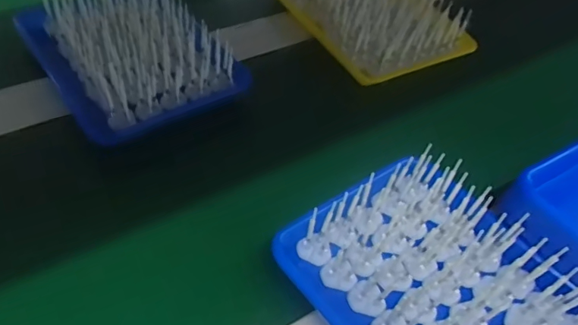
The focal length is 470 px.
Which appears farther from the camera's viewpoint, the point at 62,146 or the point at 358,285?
the point at 62,146

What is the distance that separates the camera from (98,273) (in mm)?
764

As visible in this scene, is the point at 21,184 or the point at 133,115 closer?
the point at 133,115

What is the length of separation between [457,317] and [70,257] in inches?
23.56

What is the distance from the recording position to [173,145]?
30.82 inches

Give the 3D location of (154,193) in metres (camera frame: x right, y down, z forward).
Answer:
(-0.236, 0.054, 0.790)

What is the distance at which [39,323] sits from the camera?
0.71 metres

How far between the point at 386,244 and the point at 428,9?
0.44 m

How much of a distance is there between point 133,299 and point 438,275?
51.9 cm

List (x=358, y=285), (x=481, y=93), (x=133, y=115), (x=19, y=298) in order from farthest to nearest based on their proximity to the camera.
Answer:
(x=481, y=93), (x=19, y=298), (x=133, y=115), (x=358, y=285)

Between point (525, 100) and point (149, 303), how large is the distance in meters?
1.22

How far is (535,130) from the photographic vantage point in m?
1.45

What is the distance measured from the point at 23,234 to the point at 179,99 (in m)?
0.35

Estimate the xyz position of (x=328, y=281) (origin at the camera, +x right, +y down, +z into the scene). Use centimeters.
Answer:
(4.0, 12.5, 49.4)

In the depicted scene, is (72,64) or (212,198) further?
(212,198)

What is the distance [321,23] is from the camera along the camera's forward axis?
0.81 metres

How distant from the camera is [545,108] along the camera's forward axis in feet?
4.53

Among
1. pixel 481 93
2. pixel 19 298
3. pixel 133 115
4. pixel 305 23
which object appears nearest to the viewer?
pixel 133 115

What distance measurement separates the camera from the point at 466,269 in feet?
1.69

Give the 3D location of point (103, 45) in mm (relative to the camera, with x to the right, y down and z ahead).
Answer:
(-262, -163, 639)

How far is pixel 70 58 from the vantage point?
66.5 cm

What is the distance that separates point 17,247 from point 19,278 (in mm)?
49

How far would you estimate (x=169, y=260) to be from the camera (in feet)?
2.62
